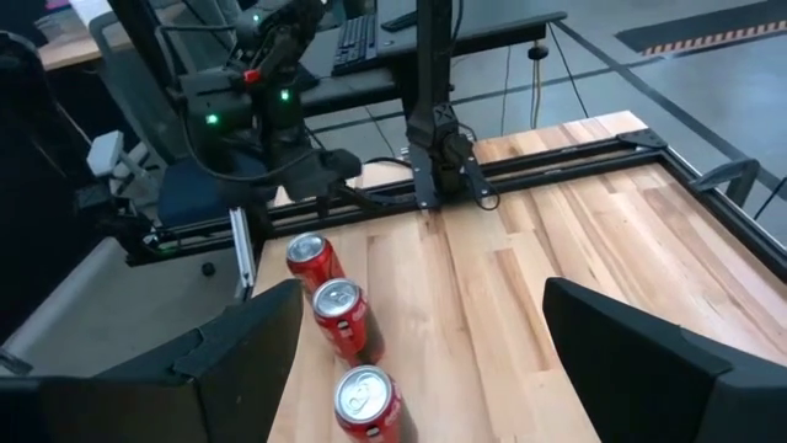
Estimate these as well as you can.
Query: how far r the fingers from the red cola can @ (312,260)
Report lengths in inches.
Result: 16.7 inches
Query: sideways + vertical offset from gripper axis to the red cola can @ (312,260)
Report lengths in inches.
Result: 4.4 inches left, 6.7 inches down
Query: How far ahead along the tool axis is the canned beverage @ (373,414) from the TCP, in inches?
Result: 6.9 inches
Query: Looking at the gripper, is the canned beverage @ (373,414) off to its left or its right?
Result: left
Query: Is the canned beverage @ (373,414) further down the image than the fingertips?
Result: yes
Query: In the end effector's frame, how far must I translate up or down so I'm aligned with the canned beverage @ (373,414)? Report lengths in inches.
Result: 8.9 inches down
